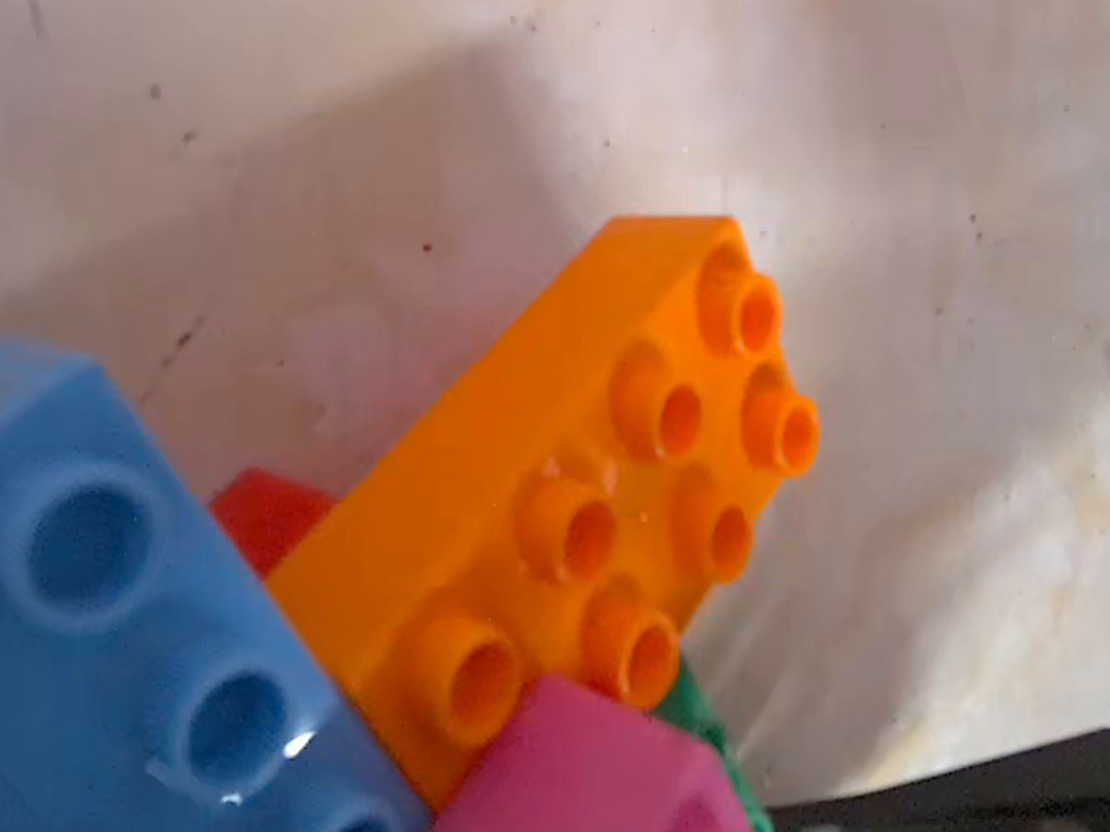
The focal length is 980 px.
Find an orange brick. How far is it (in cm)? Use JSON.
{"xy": [540, 533], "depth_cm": 8.7}
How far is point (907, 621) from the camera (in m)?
0.22
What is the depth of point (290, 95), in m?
0.11
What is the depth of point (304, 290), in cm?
11.2
